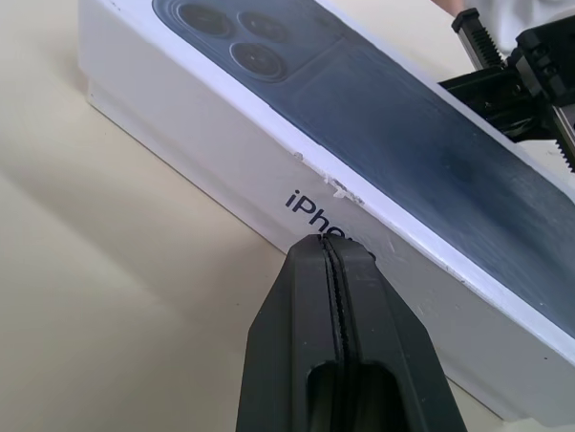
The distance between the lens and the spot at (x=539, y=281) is 0.103 m.
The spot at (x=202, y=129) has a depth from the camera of 0.102 m.
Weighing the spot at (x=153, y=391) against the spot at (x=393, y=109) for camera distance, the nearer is the spot at (x=153, y=391).
